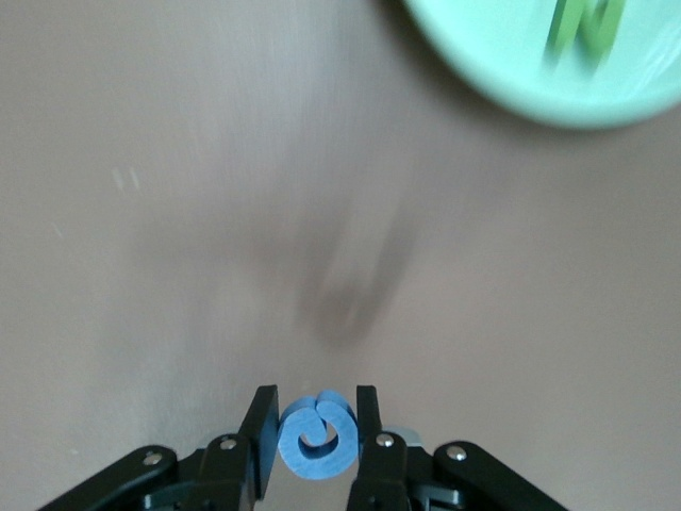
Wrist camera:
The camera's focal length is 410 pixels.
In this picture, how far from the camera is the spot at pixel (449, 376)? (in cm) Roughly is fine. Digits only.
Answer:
23
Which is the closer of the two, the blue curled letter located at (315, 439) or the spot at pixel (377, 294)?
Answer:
blue curled letter located at (315, 439)
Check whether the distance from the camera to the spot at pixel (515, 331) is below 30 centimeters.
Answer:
yep
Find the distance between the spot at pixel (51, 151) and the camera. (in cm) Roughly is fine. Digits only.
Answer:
18
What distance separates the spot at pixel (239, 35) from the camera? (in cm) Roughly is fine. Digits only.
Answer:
18
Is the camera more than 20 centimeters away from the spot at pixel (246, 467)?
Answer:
nope
